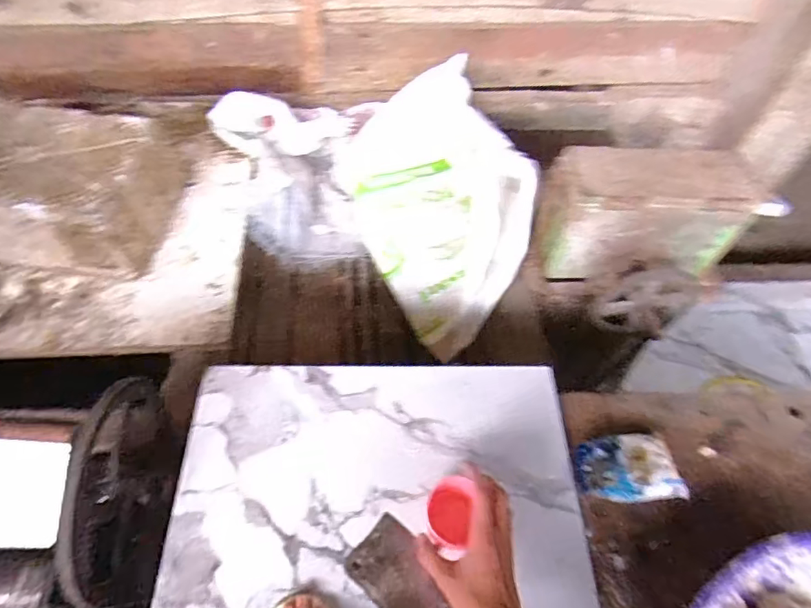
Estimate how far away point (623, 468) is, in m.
0.665
